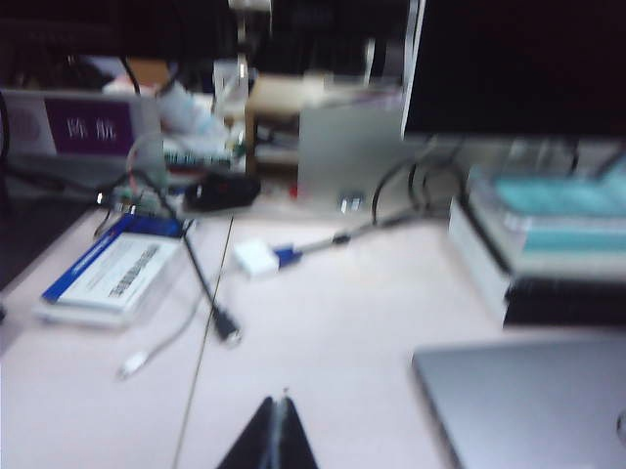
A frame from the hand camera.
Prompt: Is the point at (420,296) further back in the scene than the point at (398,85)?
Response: no

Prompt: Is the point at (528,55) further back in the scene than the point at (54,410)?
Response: yes

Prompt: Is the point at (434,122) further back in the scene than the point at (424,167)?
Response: no

